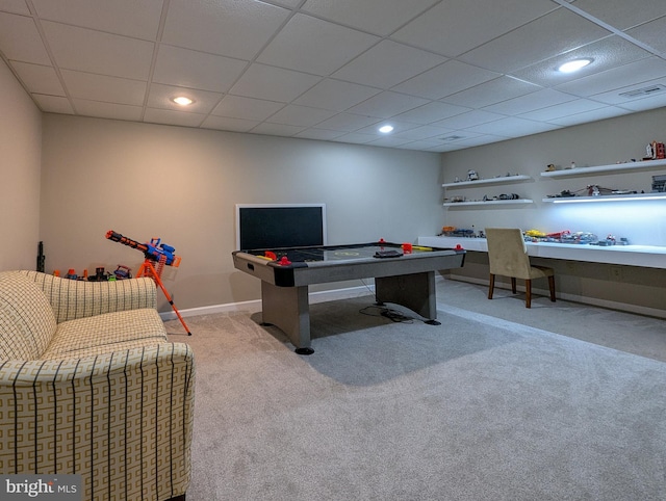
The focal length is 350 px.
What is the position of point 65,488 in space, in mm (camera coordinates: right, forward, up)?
(-869, 1119, -771)

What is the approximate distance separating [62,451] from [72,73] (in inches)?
105

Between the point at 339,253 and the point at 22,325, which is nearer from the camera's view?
the point at 22,325

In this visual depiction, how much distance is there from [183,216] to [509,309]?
407 centimetres

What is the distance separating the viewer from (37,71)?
2535mm

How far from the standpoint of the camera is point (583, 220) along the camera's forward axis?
446 centimetres

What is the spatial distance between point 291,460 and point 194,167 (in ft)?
11.6

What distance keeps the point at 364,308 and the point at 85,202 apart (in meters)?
3.33

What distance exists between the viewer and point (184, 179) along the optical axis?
4.10 meters

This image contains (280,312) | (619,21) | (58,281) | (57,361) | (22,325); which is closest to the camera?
(57,361)

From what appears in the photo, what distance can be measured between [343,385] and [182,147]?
331 cm

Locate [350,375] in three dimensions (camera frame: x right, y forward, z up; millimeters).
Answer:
(124, 2494, -906)

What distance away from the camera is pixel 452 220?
6297 mm

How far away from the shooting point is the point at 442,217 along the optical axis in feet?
20.9

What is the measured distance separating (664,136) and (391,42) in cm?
354

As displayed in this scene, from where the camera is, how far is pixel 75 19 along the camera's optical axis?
1900 mm

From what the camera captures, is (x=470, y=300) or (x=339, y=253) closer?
(x=339, y=253)

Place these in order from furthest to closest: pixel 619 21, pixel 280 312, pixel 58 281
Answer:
1. pixel 280 312
2. pixel 58 281
3. pixel 619 21

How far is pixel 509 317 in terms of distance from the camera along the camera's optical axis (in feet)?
12.6

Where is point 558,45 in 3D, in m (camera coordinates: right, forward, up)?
(1.51, 2.31, 1.38)

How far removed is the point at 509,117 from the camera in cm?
405

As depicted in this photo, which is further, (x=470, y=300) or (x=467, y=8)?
(x=470, y=300)

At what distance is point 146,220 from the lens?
12.9ft
